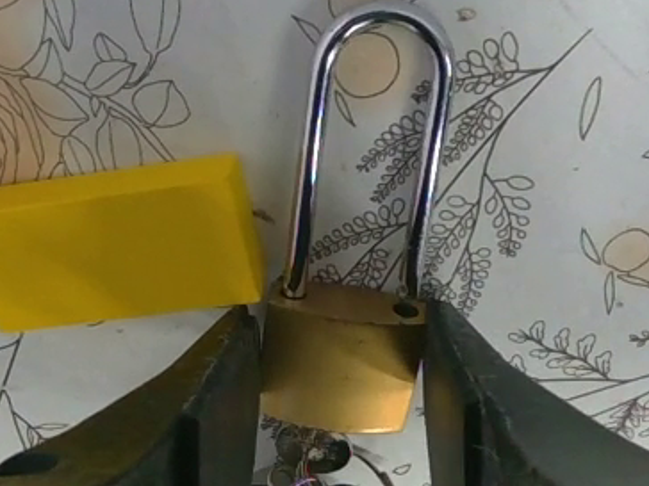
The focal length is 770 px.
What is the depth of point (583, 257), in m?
0.144
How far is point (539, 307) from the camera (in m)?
0.150
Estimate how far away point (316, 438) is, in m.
0.166
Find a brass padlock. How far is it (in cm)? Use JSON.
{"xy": [341, 348], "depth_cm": 14.0}
